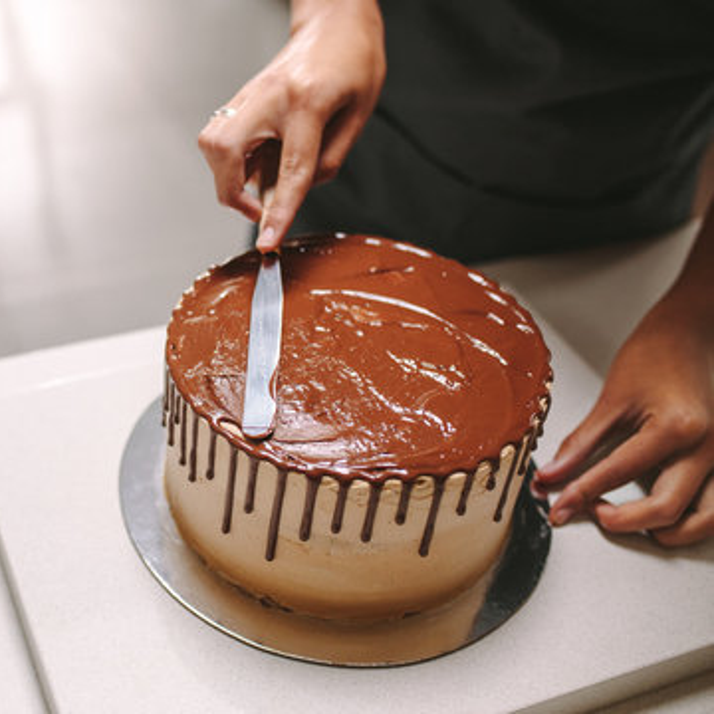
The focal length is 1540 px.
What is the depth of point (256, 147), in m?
0.97
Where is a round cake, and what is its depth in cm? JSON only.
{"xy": [354, 427], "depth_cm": 84.0}
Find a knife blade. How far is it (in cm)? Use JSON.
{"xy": [264, 350], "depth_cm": 87.3}
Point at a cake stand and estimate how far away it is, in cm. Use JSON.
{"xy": [314, 629], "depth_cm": 88.3}
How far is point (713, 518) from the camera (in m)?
0.92
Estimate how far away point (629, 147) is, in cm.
113.3
